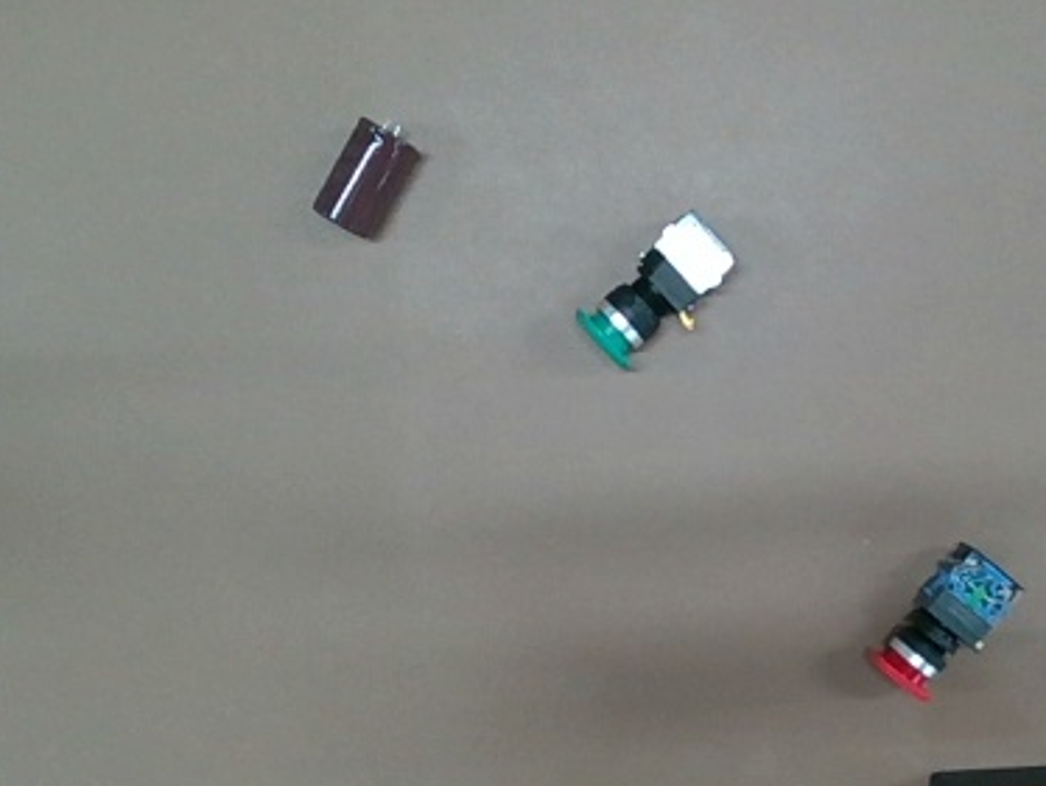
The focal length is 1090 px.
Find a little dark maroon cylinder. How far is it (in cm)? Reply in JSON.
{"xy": [370, 177], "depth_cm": 51.9}
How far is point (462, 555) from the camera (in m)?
0.568
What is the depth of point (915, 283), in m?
0.548
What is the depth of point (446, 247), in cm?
54.5
